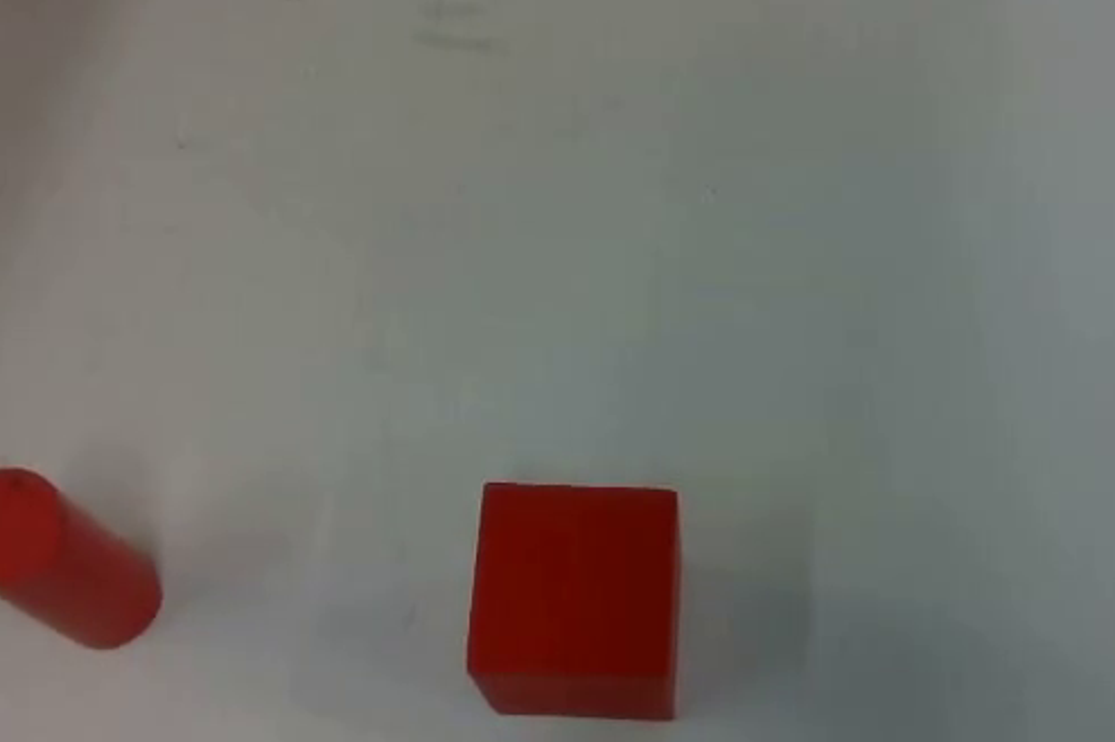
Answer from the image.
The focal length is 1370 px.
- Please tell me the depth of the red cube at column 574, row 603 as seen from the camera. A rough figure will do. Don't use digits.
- Thirty-two centimetres.
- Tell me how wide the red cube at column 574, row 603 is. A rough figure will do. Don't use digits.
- Five centimetres.
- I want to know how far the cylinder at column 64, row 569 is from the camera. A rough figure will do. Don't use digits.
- Thirty-three centimetres.
